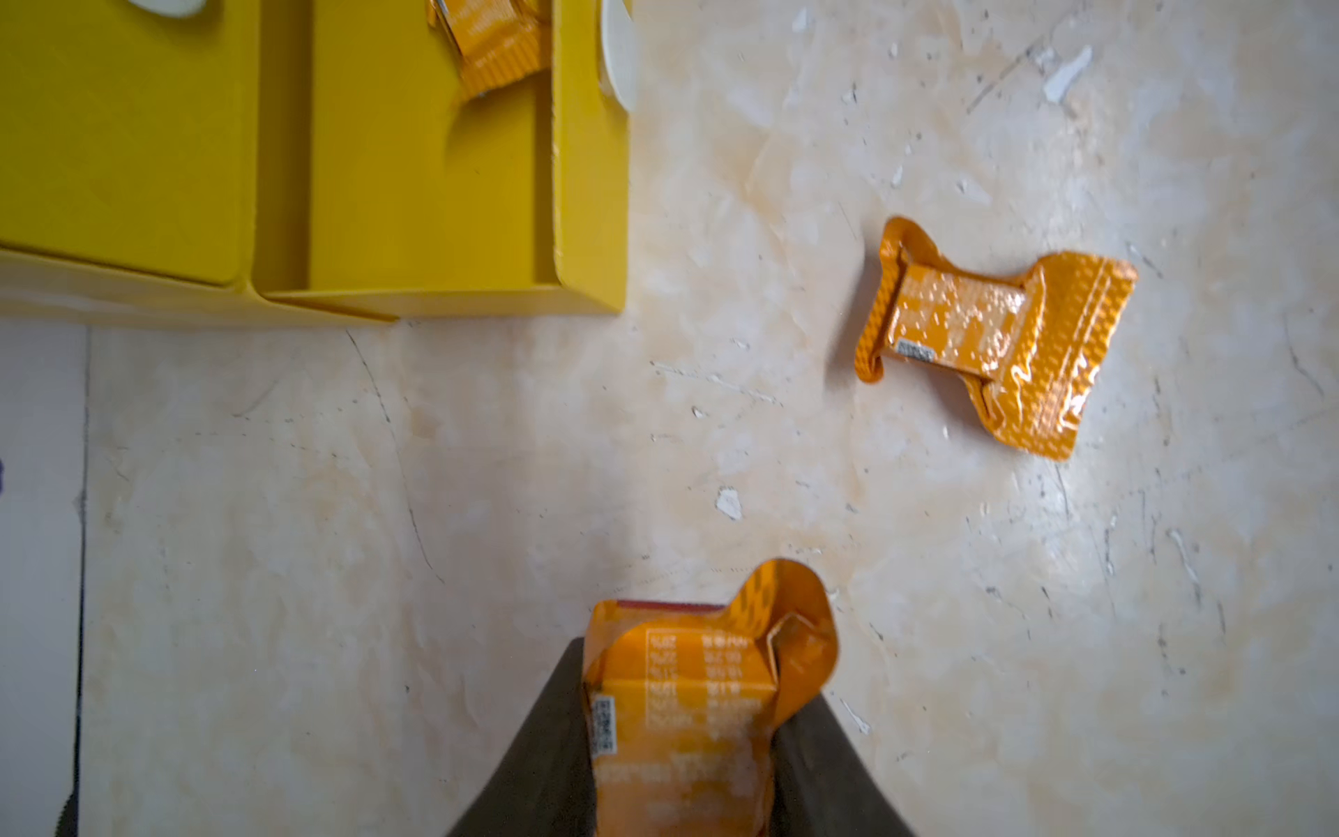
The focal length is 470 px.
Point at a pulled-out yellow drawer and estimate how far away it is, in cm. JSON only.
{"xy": [253, 167], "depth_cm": 17.6}
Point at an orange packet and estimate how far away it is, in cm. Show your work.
Position in the image: (699, 675)
Edge pixels: (585, 698), (812, 698)
Size in the image = 812 - 585 = 227 px
Physical size ≈ 3.3 cm
Distance from the camera = focal length * physical size / size in the image = 470 * 3.3 / 227 = 6.8 cm
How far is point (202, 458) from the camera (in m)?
0.289
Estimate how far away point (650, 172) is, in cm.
21.9
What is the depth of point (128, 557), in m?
0.305
